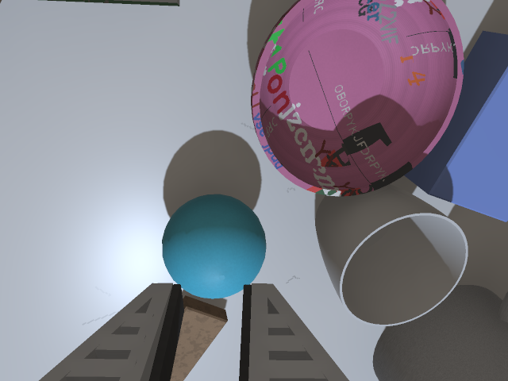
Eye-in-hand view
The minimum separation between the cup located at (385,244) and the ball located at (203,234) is 26 mm.
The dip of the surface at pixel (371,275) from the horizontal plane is 80°.
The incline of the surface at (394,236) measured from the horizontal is 77°.
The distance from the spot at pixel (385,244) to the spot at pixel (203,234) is 104 mm.
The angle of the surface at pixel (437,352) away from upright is 0°.
